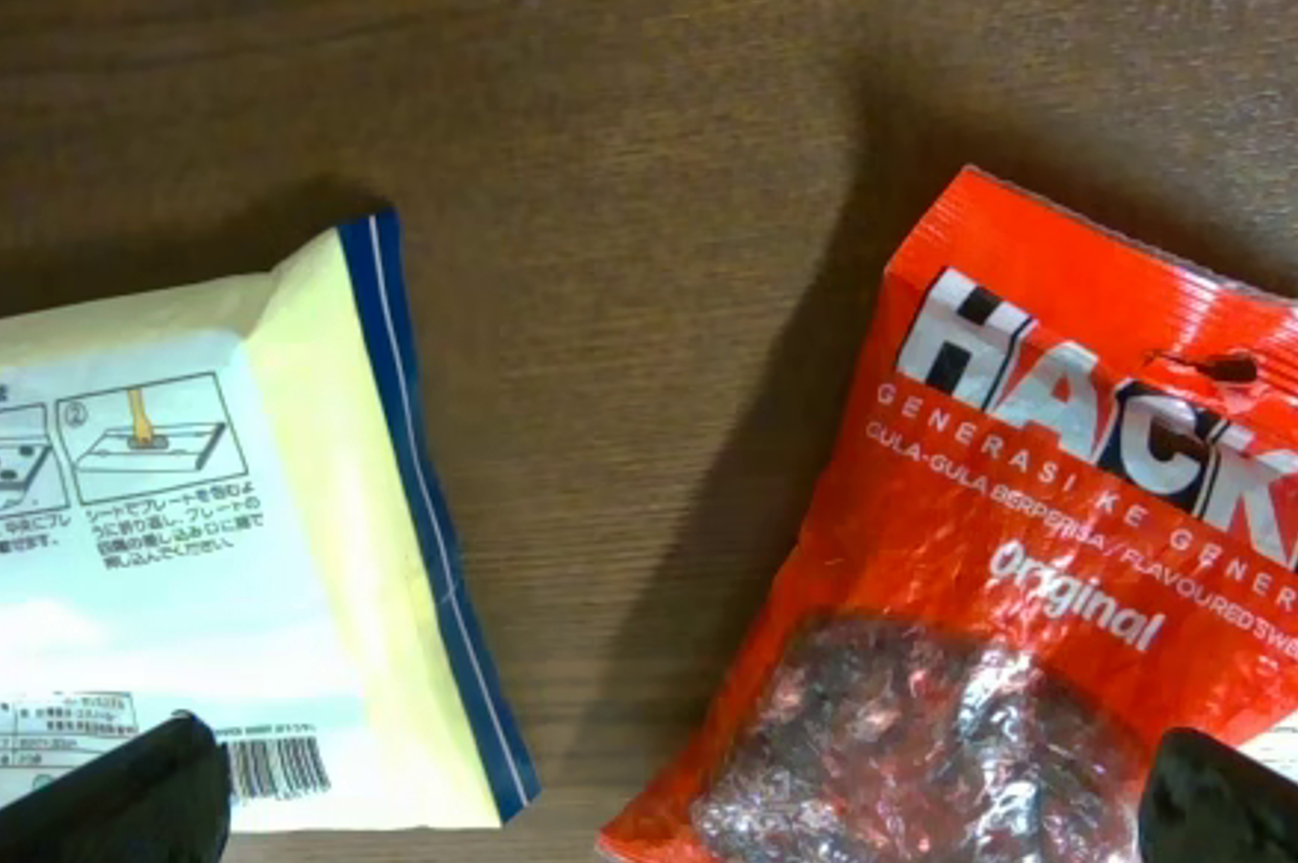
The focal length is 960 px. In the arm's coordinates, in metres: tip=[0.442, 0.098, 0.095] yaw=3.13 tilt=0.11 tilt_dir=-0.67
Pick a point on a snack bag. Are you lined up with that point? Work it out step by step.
Snack bag: at (1172, 486)
Going straight down, the gripper lands at: (729, 421)
Offset right in the image: about 0.073 m
Offset up in the image: about 0.002 m
Image right, in the arm's axes = (cos(yaw), sin(yaw)) = (cos(3.13), sin(3.13)) = (-1.000, 0.012)
Image up, in the arm's axes = (-sin(yaw), cos(yaw)) = (-0.012, -1.000)
Move = offset right * image right + offset up * image up = 0.073 * (-1.000, 0.012) + 0.002 * (-0.012, -1.000) = (-0.073, -0.001) m
Target = tip + move = (0.442, 0.098) + (-0.073, -0.001) = (0.369, 0.097) m
Length of the move = sqrt((-0.073)^2 + (-0.001)^2) = 0.073 m
Lined up (within 0.02 m)? 0.073 >= 0.02, so no
